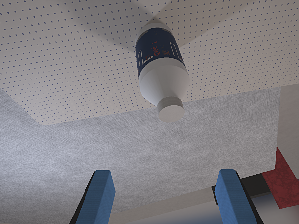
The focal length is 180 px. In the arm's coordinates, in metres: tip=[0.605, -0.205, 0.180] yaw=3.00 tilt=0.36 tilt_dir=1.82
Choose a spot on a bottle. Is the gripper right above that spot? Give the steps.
Bottle: pixel (161, 71)
Spot straight below the gripper: (138, 16)
Gap right in the picture ≈ 0.017 m
Gap up in the picture ≈ -0.015 m
Picture right, in the arm's axes = (cos(yaw), sin(yaw)) = (cos(3.00), sin(3.00)) = (-0.990, 0.141)
Picture up, in the arm's axes = (-sin(yaw), cos(yaw)) = (-0.141, -0.990)
Move = gap right × picture right + gap up × picture up = 0.017 × (-0.990, 0.141) + (-0.015) × (-0.141, -0.990) = (-0.015, 0.017) m
Target = tip + move = (0.605, -0.205) + (-0.015, 0.017) = (0.590, -0.188) m
Length of the move = √((-0.015)² + 0.017²) = 0.023 m
Lined up (within 0.02 m)? 0.023 ≥ 0.02, so no
